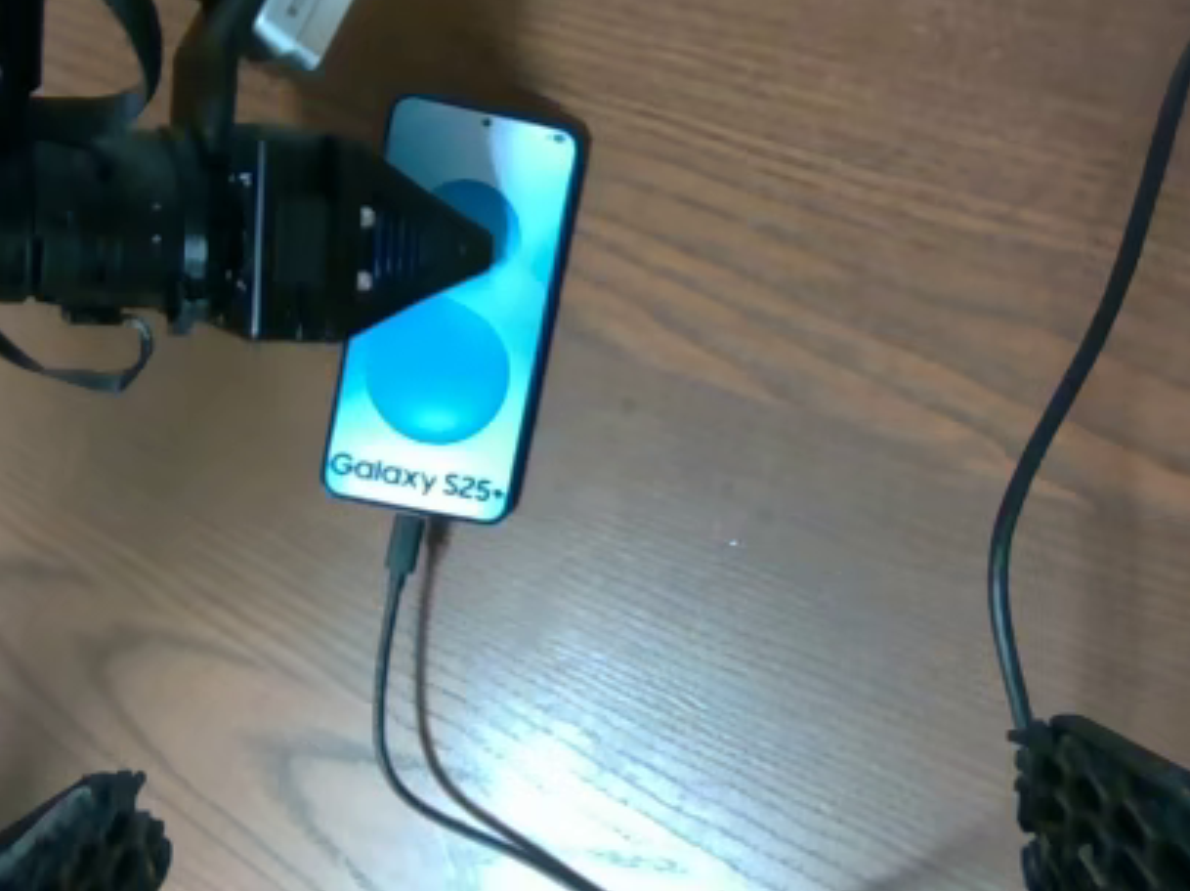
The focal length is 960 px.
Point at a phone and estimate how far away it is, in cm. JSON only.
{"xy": [438, 376], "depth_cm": 37.1}
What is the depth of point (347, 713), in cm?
41.1
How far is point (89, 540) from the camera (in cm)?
45.7
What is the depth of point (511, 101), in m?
0.382
